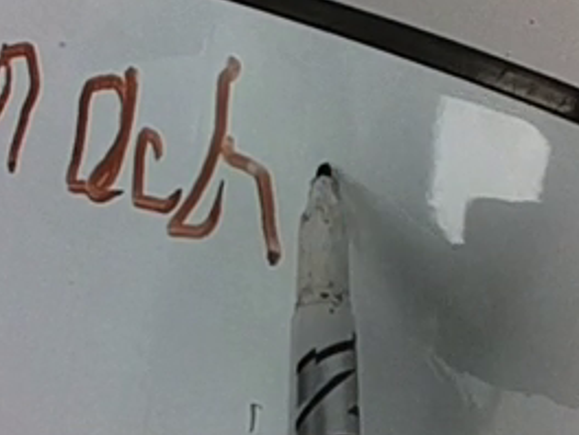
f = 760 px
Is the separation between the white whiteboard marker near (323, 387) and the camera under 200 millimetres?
yes

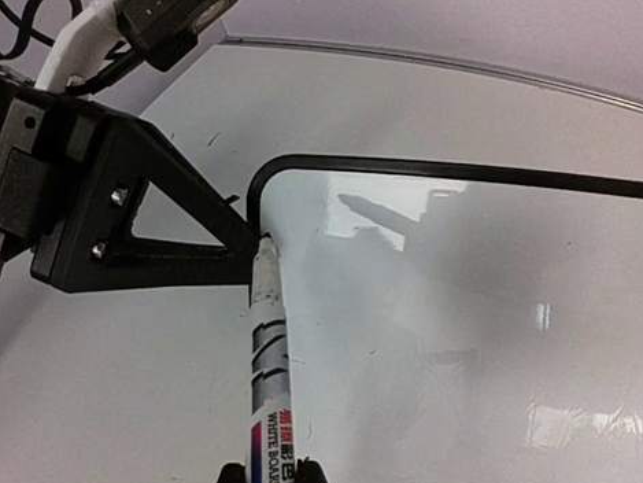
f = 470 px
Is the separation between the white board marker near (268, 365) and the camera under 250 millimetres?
yes

